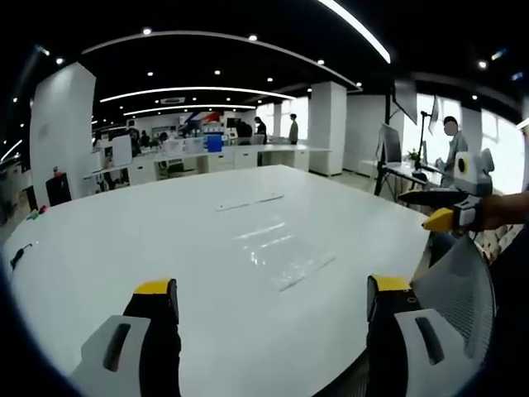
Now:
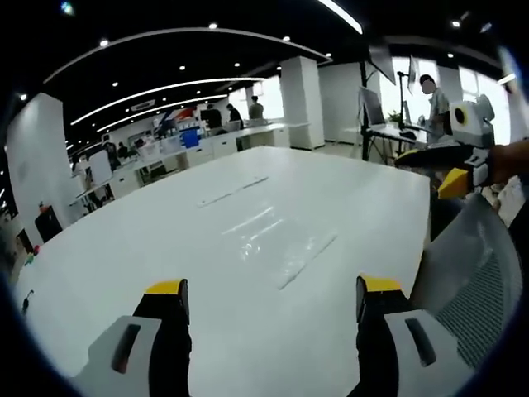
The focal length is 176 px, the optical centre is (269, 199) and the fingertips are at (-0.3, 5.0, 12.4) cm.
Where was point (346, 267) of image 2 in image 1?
[340, 286]
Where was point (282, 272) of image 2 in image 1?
[283, 278]
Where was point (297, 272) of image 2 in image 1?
[297, 280]
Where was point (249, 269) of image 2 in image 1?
[252, 273]
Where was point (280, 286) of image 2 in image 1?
[280, 289]
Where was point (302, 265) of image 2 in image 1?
[302, 275]
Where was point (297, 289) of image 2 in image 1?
[294, 297]
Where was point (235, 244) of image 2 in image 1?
[243, 250]
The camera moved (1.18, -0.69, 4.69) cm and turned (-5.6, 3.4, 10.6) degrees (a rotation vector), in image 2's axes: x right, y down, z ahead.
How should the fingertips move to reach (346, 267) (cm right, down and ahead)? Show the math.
Match in image 1: (340, 286)
Lens distortion: too large to triangulate
Depth ≈ 26.7 cm
Right of the camera ≈ 13.4 cm
Down from the camera ≈ 11.9 cm
From the fingertips = (right, down, depth) - fingertips = (13.4, 11.9, 26.7) - (-0.3, 5.0, 12.4) = (13.7, 6.9, 14.3) cm
Between the fingers? no
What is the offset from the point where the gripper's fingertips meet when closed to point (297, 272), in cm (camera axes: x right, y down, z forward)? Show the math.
Match in image 1: (297, 280)
Lens distortion: too large to triangulate
Depth ≈ 27.8 cm
Right of the camera ≈ 4.8 cm
Down from the camera ≈ 12.5 cm
From the fingertips = (right, down, depth) - fingertips = (4.8, 12.5, 27.8) - (-0.3, 5.0, 12.4) = (5.1, 7.5, 15.4) cm
Between the fingers? no
